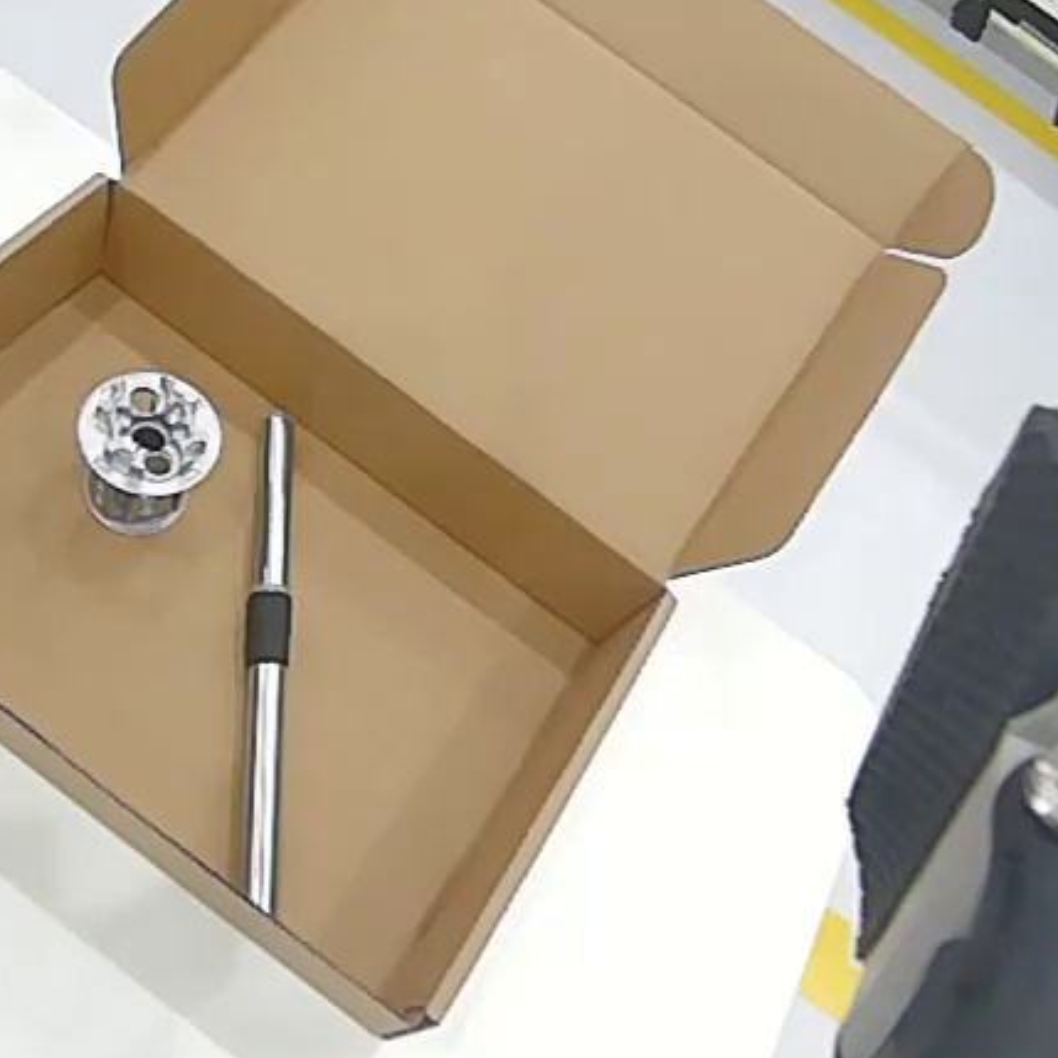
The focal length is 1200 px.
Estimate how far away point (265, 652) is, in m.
0.49
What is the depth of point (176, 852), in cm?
41.2
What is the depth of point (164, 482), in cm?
47.2
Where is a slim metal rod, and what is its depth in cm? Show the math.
Pixel: (282, 432)
Opposite edges: (253, 902), (279, 412)
Span in the image = √((279 − 253)² + (902 − 412)²) = 491 px
Actual span ≈ 19.9 cm
Depth = focal length × actual span ÷ span in the image = 1200 × 19.9 ÷ 491 = 48.6 cm
